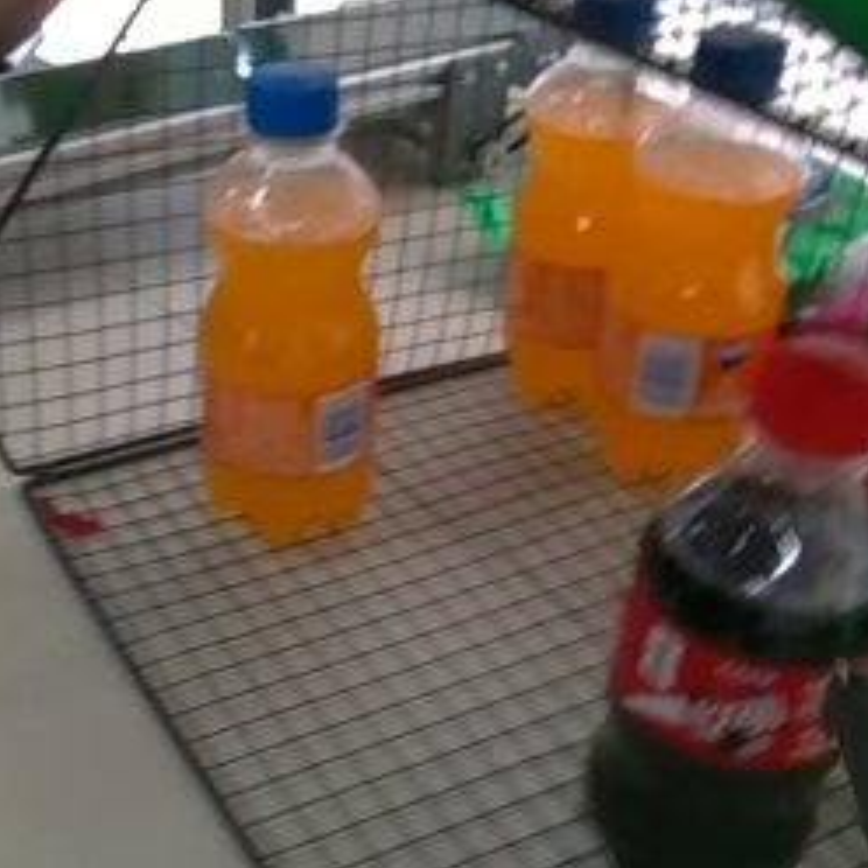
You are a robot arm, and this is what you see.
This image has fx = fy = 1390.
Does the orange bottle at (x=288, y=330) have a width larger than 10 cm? No.
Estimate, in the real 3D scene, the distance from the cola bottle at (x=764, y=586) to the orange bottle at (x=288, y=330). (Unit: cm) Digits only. 19.2
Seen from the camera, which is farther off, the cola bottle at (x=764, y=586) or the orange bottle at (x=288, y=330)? orange bottle
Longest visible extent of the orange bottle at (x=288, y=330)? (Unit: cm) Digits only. 16.4
